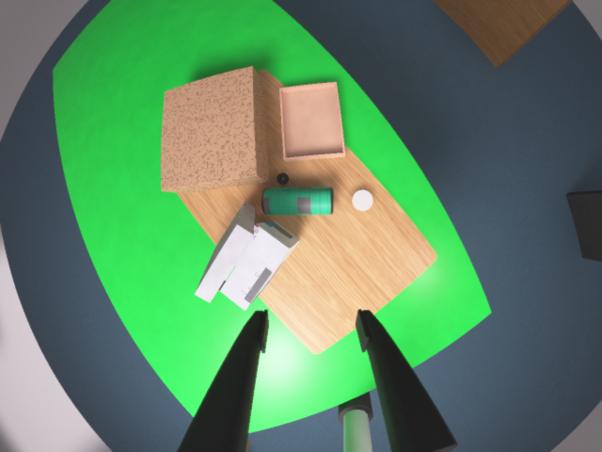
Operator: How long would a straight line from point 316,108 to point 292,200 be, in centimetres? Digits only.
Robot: 20.8
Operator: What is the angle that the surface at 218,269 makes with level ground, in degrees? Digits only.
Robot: 21
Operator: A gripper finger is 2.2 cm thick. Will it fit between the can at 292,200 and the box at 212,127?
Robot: No
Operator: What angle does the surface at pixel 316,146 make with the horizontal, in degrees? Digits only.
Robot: 0
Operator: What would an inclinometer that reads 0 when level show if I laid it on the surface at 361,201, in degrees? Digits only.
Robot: 0
